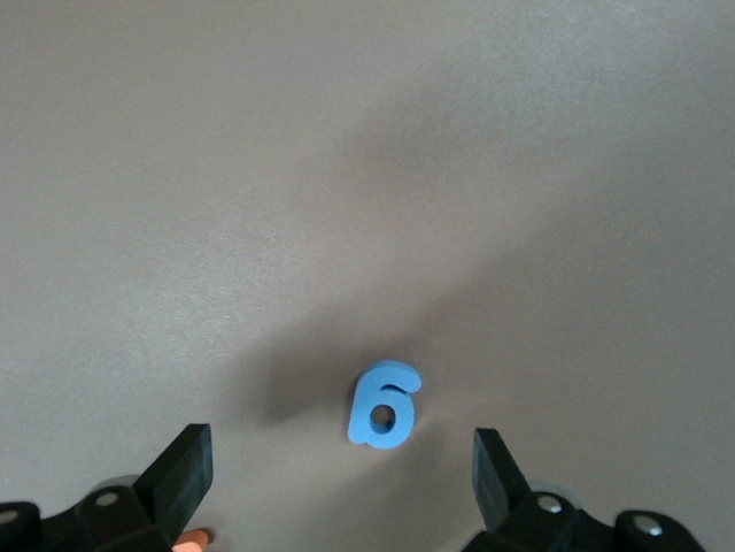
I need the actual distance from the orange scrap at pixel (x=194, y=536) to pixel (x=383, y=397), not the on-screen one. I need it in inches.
Roughly 4 in.

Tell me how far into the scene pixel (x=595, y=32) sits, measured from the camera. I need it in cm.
16 cm, roughly.

